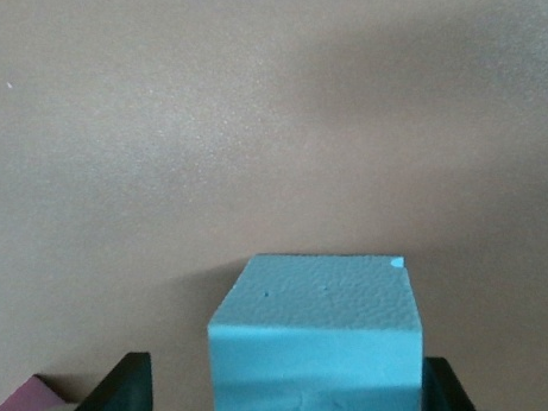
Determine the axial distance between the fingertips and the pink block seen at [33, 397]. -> 3.2 cm
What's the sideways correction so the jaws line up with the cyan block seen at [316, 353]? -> right: 1.1 cm
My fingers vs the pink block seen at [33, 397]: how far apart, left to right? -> left: 11.2 cm
